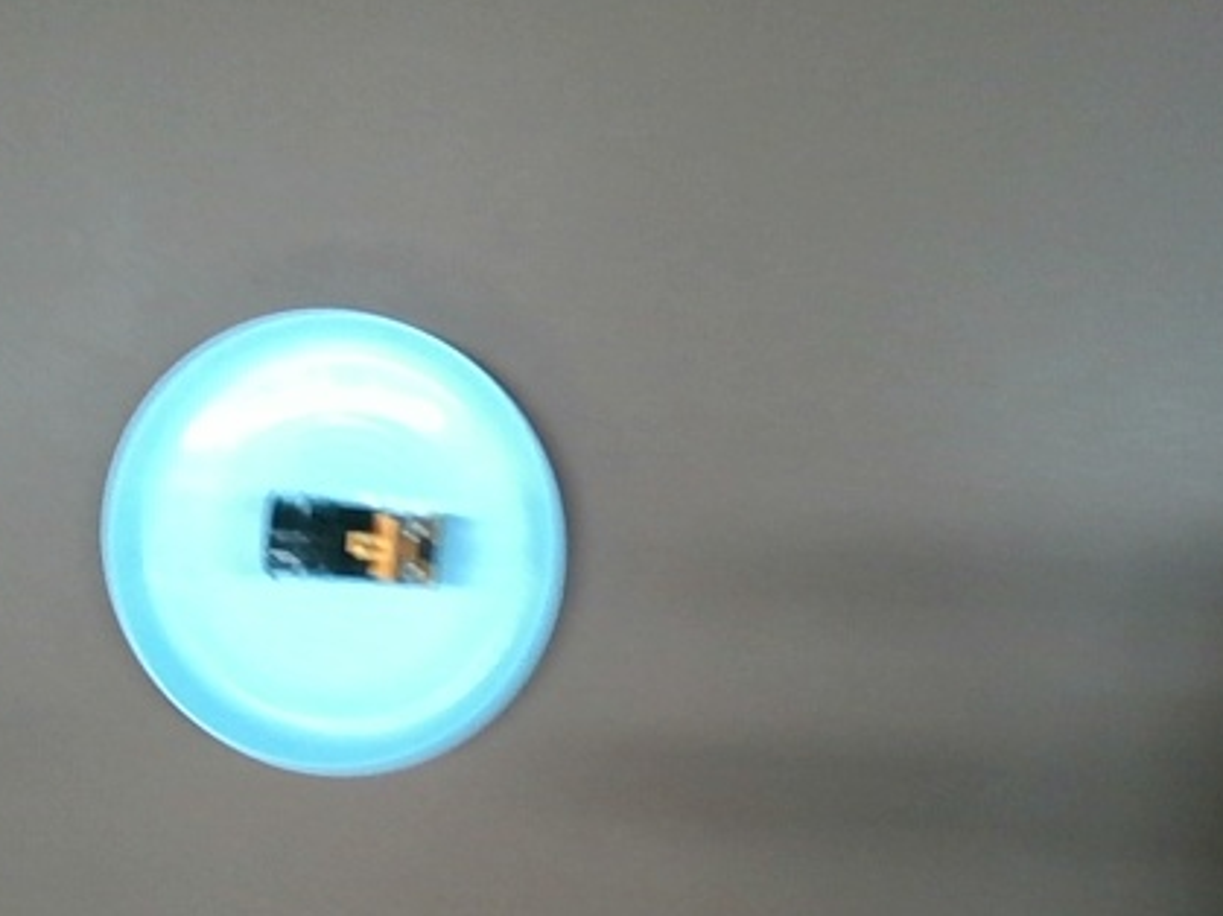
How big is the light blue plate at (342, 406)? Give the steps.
Actual size ≈ 18.9 cm
Opposite edges: (167, 375), (501, 709)
Apparent size = √((501 - 167)² + (709 - 375)²) = 472 px
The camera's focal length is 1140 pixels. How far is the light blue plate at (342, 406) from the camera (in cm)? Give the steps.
Depth = focal length × actual size / apparent size = 1140 × 18.9 / 472 = 45.6 cm
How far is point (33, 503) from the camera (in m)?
0.48
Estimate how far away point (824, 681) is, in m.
0.47
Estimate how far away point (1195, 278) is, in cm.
43.1
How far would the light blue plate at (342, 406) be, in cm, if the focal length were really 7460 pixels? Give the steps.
Depth = focal length × actual size / apparent size = 7460 × 18.9 / 472 = 298.7 cm
